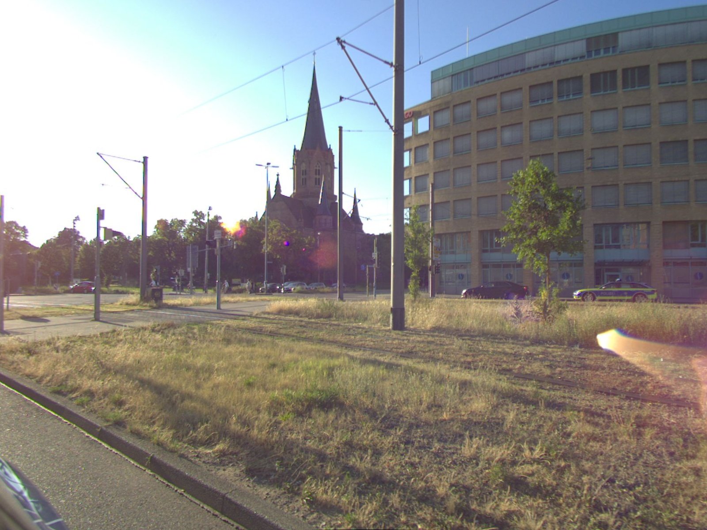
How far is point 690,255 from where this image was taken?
3836 centimetres

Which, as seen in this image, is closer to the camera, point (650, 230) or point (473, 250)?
point (650, 230)

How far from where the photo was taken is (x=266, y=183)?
167 ft

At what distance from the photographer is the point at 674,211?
125 feet

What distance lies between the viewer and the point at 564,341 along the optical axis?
9.27 metres

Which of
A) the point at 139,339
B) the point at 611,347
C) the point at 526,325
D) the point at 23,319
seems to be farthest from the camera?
the point at 23,319

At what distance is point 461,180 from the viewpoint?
48366 millimetres

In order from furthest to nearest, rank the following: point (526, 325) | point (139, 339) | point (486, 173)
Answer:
point (486, 173)
point (526, 325)
point (139, 339)

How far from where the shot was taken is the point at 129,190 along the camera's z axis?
21872 mm

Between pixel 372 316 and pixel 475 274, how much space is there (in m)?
34.2

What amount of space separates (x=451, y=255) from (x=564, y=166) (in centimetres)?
1561

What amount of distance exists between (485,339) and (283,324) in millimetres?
6385

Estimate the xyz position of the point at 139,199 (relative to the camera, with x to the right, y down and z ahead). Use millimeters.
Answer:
(-10559, -3141, 22202)

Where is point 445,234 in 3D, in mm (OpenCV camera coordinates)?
(10368, -3359, 49253)

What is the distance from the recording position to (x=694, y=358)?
7.48 m

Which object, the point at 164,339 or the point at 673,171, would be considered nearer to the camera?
the point at 164,339

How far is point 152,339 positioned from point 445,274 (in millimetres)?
42843

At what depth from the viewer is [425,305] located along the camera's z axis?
16.9 meters

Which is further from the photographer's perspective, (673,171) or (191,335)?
(673,171)

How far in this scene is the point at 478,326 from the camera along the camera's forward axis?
1117cm

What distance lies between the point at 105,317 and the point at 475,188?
128 ft

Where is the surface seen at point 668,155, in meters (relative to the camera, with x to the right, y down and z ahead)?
(28.37, -9.60, 38.66)

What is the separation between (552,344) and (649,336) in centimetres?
175
